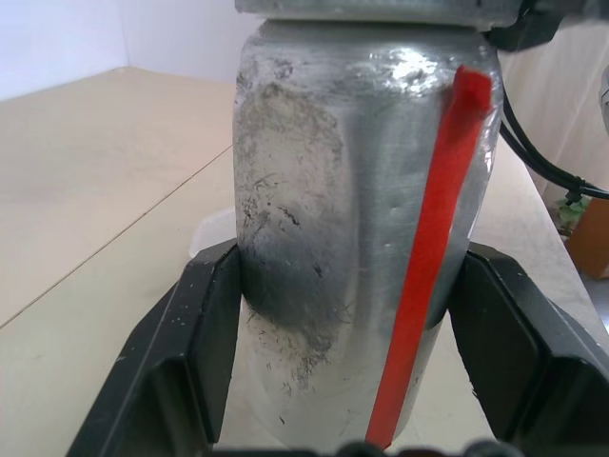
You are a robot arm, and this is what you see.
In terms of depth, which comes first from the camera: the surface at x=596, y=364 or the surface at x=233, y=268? The surface at x=596, y=364.
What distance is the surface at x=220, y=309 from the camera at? 7.6cm.
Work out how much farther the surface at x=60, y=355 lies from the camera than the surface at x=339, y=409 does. 10.7cm.
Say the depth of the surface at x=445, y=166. 6.2cm.
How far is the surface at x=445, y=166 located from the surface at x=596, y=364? 3.8cm.
